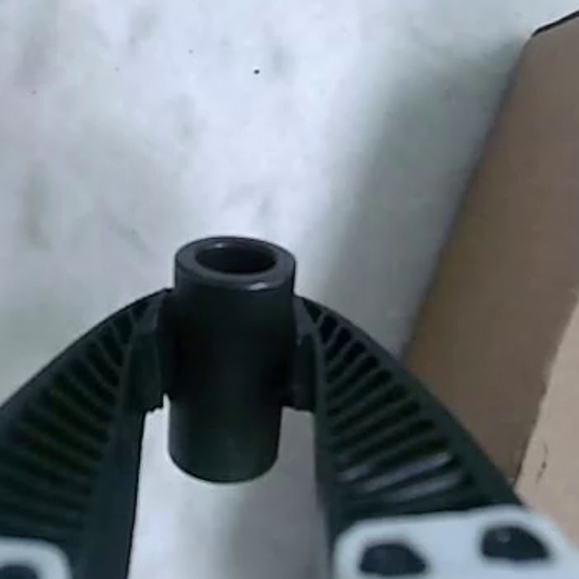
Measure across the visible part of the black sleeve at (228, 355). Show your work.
Actual size ≈ 4.2 cm
Edge pixels: (228, 236), (228, 482)
Apparent size = 482 - 236 = 246 px
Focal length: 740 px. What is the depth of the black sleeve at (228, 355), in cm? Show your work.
Distance from the camera = focal length × actual size / apparent size = 740 × 4.2 / 246 = 12.6 cm
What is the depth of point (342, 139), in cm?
17.1
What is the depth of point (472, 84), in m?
0.18
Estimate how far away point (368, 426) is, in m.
0.10
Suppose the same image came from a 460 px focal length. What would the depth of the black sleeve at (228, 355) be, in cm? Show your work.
Distance from the camera = focal length × actual size / apparent size = 460 × 4.2 / 246 = 7.9 cm
